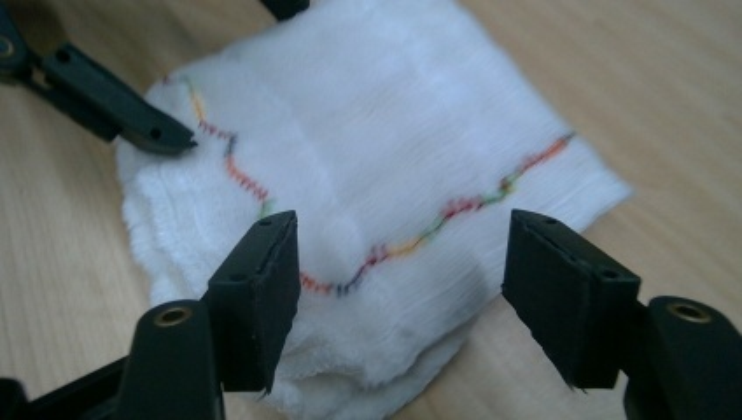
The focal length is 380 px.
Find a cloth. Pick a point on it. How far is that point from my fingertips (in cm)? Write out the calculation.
Where the fingertips would meet: at (400, 231), depth ≈ 11.2 cm
Cloth: at (366, 116), depth ≈ 14.0 cm
Ahead = object depth - fingertip depth = 14.0 - 11.2 = 2.8 cm
Right of the fingertips ≈ -1.0 cm
Down from the fingertips ≈ -4.1 cm
Total distance = sqrt(ahead^2 + right^2 + down^2) = sqrt(2.8^2 + (-1.0)^2 + (-4.1)^2) = 5.1 cm
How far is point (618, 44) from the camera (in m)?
0.20
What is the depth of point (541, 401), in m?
0.12
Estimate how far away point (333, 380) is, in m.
0.12
